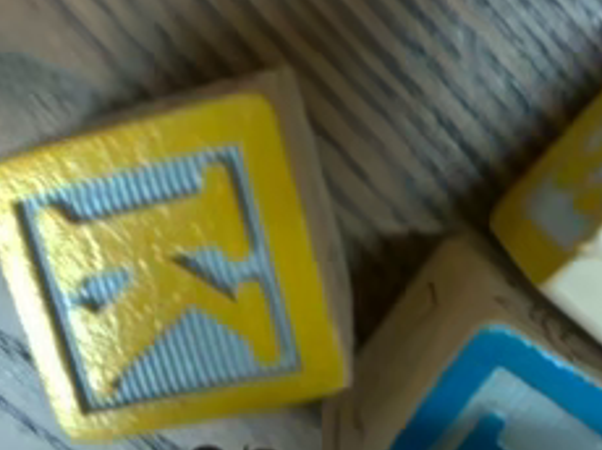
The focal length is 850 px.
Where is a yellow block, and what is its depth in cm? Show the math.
Pixel: (160, 215)
Edges: (131, 118), (217, 415)
Span in pixels = sqrt((217 - 131)^2 + (415 - 118)^2) = 309 px
Physical span ≈ 3.0 cm
Depth = focal length * physical span / span in pixels = 850 * 3.0 / 309 = 8.3 cm
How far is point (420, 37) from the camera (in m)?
0.102
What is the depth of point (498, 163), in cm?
10.3
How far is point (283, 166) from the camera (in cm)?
7.7
